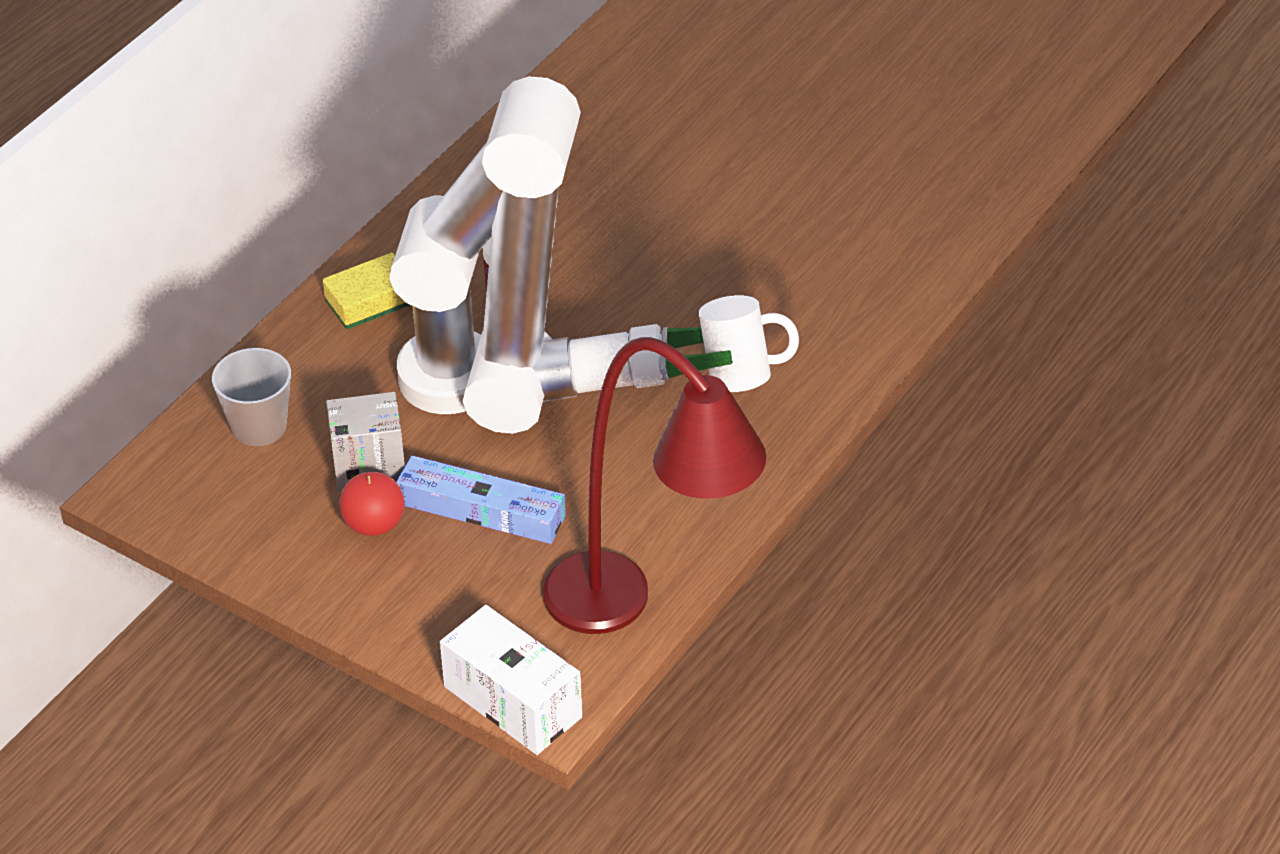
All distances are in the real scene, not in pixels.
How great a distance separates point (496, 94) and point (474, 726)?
139.9cm

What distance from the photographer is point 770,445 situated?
3.358 m

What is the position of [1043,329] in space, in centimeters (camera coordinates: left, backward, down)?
(-57.6, -434.9, -13.9)

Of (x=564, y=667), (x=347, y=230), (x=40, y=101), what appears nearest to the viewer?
(x=564, y=667)

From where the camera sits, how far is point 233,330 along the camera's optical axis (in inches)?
154.28

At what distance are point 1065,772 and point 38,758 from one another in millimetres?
1287

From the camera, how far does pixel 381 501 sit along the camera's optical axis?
3.231m

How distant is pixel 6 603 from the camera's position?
3.724 metres

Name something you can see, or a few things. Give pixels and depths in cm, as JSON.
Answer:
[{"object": "cup", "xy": [254, 394], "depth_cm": 339.7}]

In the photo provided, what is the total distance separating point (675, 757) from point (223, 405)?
82.3cm

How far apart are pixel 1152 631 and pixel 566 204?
0.970 metres

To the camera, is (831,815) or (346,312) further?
(831,815)

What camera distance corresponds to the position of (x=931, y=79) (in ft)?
12.464

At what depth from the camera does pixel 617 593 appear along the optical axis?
3186 mm

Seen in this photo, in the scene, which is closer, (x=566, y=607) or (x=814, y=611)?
(x=566, y=607)

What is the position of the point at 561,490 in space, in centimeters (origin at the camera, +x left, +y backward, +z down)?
(8.5, -331.6, 6.9)

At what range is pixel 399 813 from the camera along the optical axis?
3.763m

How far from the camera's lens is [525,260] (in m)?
3.215
